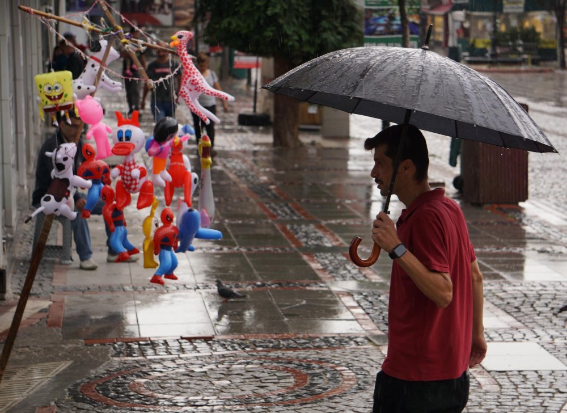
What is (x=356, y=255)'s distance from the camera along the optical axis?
7.76m

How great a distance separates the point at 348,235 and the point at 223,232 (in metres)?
1.56

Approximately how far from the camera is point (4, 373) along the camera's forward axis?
39.7 ft

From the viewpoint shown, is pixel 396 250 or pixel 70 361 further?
pixel 70 361

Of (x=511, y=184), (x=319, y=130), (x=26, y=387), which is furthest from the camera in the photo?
(x=319, y=130)

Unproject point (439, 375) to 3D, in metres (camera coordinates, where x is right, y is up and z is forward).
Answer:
(0.64, -0.70, 7.13)

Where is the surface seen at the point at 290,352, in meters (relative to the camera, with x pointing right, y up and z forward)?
(0.05, -1.13, 13.38)

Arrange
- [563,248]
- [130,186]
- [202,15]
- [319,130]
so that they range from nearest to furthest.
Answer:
[130,186] → [563,248] → [202,15] → [319,130]

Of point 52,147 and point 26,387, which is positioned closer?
point 26,387

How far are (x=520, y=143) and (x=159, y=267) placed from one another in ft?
22.7

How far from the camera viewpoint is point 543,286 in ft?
56.9

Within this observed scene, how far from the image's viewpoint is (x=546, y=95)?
62014mm

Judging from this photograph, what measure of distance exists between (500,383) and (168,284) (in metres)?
5.36

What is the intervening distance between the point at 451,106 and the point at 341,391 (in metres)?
4.96

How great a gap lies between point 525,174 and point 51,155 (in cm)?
1288

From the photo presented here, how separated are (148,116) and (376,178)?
38456 mm

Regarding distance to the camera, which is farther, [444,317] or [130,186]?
[130,186]

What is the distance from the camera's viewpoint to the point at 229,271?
1792 cm

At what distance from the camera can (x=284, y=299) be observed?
1611 centimetres

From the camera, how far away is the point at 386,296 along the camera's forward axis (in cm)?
1637

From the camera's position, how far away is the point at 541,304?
16.1 meters

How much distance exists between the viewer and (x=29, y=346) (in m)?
13.4

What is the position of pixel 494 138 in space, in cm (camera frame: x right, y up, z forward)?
(98, 31, 799)
